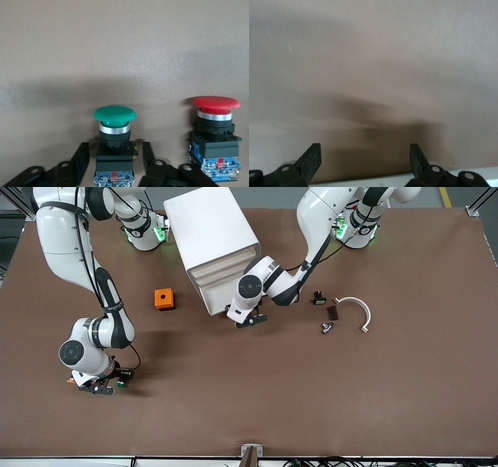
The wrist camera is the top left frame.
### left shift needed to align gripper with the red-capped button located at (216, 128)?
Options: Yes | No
No

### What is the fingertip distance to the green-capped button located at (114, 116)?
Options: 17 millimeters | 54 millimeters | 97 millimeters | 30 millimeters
54 millimeters

